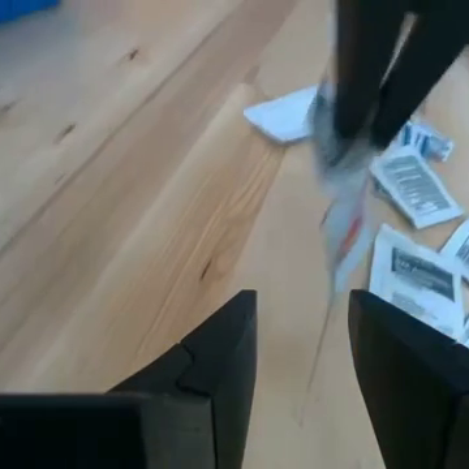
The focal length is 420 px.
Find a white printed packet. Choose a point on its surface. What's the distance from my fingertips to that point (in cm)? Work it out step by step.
Where the fingertips would meet: at (306, 312), depth ≈ 11.0 cm
White printed packet: at (416, 280), depth ≈ 21.5 cm
Ahead = object depth - fingertip depth = 21.5 - 11.0 = 10.5 cm
Right of the fingertips ≈ 6.6 cm
Down from the fingertips ≈ 0.2 cm
Total distance = √(ahead² + right² + down²) = √(10.5² + 6.6² + 0.2²) = 12.4 cm
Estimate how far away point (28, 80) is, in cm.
20.3
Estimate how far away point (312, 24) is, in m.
0.362
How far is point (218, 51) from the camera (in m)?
0.280
